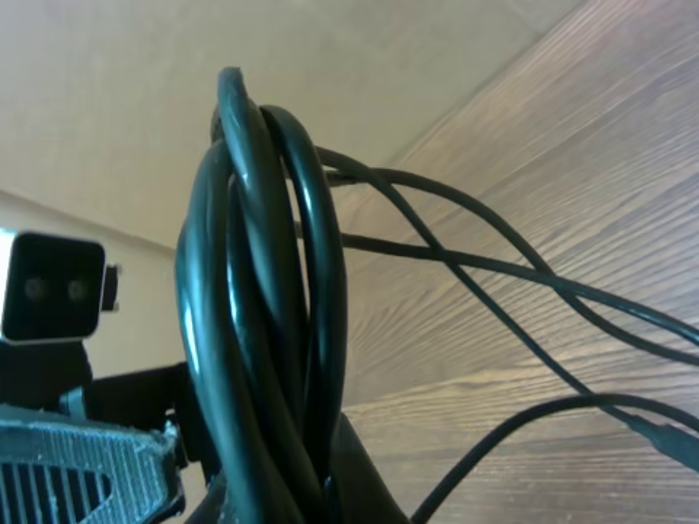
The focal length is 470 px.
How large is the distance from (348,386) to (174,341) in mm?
534

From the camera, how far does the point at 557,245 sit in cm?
47.5

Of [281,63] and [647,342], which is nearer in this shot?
[647,342]

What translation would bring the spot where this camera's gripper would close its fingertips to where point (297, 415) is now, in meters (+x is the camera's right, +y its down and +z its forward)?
(0.000, -0.013, -0.030)

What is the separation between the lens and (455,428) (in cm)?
51.1

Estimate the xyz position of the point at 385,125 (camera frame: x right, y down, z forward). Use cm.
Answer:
(5.2, -20.4, 71.3)

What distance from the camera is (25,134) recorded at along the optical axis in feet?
2.44

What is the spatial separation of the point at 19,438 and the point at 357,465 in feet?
0.30

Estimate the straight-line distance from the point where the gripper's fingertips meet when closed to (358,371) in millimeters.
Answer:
595

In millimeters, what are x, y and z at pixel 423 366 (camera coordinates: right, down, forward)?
(87, 125, 576)

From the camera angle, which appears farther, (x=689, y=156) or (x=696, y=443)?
(x=689, y=156)

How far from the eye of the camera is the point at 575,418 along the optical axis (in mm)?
413

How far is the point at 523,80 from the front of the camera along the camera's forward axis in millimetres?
578

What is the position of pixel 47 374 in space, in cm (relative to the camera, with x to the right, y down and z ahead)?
(-12.2, 4.6, 18.1)

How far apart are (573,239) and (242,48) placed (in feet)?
1.48

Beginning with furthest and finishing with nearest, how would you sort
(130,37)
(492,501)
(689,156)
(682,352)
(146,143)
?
1. (146,143)
2. (130,37)
3. (492,501)
4. (689,156)
5. (682,352)

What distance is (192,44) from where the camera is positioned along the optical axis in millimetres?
591

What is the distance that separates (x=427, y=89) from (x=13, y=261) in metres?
0.59

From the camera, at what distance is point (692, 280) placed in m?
0.37

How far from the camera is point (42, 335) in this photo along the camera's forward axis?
6.69 inches

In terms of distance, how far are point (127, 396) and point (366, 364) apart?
1.650 feet

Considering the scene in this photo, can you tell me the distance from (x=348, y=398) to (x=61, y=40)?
0.62m

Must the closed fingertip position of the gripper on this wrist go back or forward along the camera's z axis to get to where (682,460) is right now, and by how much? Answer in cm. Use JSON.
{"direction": "forward", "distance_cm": 25.1}

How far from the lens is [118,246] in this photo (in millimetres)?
1041

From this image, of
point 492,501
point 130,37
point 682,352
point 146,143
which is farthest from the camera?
point 146,143

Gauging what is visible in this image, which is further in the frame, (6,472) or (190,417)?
(190,417)

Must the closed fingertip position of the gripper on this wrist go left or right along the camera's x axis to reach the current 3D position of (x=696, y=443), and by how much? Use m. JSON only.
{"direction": "right", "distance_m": 0.246}
